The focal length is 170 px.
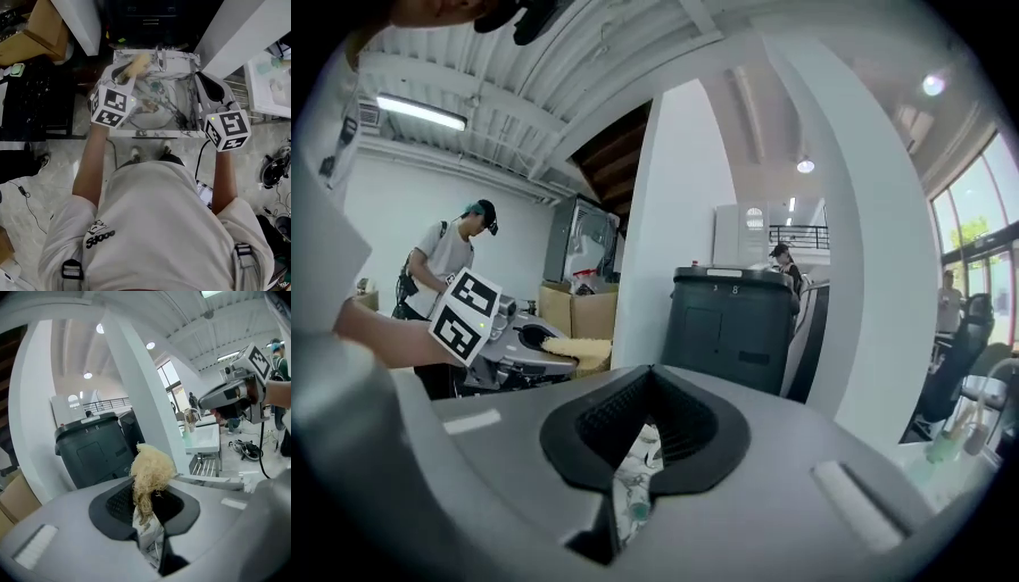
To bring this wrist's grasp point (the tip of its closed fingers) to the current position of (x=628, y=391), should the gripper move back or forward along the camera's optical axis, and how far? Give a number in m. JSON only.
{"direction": "back", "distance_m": 0.024}

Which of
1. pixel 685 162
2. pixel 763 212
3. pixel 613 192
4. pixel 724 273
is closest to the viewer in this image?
pixel 724 273

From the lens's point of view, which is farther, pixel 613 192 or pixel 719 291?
pixel 613 192

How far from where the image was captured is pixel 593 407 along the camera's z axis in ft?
0.202

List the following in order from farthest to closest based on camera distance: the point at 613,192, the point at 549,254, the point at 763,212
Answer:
the point at 613,192 → the point at 549,254 → the point at 763,212

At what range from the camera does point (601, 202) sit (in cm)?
231.8

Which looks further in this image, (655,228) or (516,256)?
(516,256)

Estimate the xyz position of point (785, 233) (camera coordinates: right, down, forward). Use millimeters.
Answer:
(4018, -1573, 4379)

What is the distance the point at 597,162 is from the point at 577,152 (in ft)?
1.014

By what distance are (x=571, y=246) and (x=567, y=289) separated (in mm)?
474

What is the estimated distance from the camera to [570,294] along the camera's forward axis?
70.6 cm

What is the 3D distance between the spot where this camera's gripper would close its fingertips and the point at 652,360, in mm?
973

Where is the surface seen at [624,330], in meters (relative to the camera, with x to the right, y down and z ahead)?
(-0.141, 0.222, 0.822)

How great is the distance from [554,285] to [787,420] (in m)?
1.342

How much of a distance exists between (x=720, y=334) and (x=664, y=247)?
0.583 metres

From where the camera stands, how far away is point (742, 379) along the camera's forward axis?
570 mm

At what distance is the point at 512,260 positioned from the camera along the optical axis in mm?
2526

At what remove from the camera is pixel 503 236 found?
2.364m

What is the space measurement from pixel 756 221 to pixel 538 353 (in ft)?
6.092

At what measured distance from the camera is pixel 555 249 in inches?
60.48

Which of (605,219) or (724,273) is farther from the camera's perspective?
(605,219)

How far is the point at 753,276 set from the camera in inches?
21.55

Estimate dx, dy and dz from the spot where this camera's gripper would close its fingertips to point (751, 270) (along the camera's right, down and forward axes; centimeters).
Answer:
(34.6, -10.6, 44.3)

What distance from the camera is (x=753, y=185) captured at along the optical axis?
13.003ft

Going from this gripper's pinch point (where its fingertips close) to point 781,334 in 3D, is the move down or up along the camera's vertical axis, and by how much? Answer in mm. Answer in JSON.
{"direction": "down", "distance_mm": 131}

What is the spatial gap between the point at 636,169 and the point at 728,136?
2.722 meters

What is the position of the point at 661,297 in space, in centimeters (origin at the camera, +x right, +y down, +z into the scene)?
(4.6, 7.2, 100.8)
